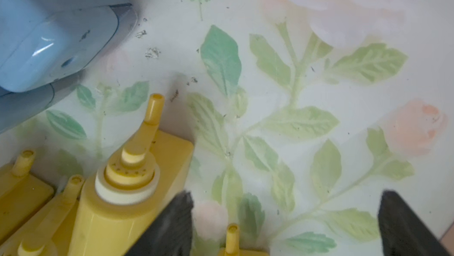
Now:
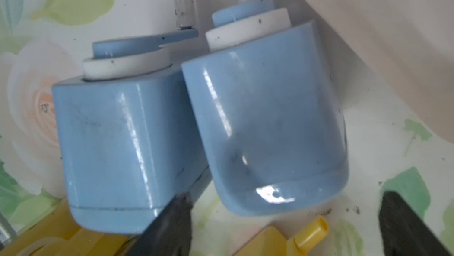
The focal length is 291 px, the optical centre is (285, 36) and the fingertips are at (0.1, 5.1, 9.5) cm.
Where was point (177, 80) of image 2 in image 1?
out of view
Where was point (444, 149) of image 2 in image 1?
out of view
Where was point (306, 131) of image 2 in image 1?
[12, 5]
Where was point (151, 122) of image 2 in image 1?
out of view
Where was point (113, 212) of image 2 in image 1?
out of view
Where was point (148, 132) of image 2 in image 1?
out of view
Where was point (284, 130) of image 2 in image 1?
out of view
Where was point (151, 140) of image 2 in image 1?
out of view
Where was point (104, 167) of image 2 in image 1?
out of view
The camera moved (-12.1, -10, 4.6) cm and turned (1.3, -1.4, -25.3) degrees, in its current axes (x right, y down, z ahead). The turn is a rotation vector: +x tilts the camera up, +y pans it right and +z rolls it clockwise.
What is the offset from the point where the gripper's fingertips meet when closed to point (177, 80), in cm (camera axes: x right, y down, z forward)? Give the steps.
In image 1: out of view, so can't triangulate
Depth by eye ≈ 12.5 cm
Right of the camera = (x − centre x) × depth ÷ focal length = (177 − 285) × 12.5 ÷ 291 = -4.6 cm
Down from the camera = (y − centre y) × depth ÷ focal length = (80 − 36) × 12.5 ÷ 291 = 1.9 cm
Offset = (right, down, depth) − fingertips = (-4.6, 1.9, 12.5) − (0.1, 5.1, 9.5) = (-4.7, -3.2, 3.0) cm
Between the fingers? no
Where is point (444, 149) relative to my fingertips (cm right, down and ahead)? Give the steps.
In image 1: out of view, so can't triangulate
Depth by eye ≈ 17.3 cm
Right of the camera ≈ 9.5 cm
Down from the camera ≈ 6.2 cm
Offset = (right, down, depth) − fingertips = (9.5, 6.2, 17.3) − (0.1, 5.1, 9.5) = (9.4, 1.1, 7.8) cm
Between the fingers? no
